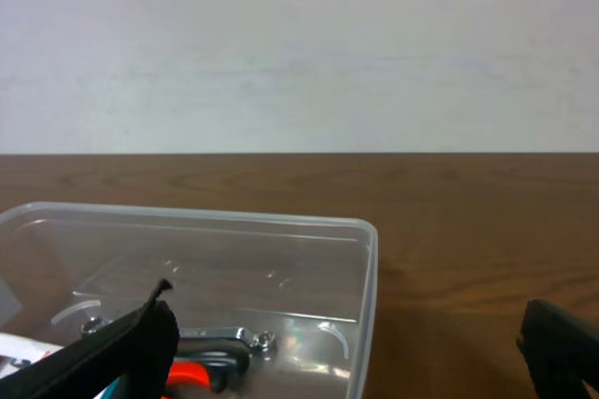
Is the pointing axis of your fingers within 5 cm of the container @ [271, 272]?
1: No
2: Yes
1: No
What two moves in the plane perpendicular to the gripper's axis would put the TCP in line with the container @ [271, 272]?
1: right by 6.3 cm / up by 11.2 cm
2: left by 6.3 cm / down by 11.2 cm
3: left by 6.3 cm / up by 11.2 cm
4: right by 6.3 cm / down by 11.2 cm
2: left by 6.3 cm / down by 11.2 cm
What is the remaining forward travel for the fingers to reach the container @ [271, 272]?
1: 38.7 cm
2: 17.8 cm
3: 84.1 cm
2: 17.8 cm
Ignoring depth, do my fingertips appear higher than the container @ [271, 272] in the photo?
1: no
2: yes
1: no
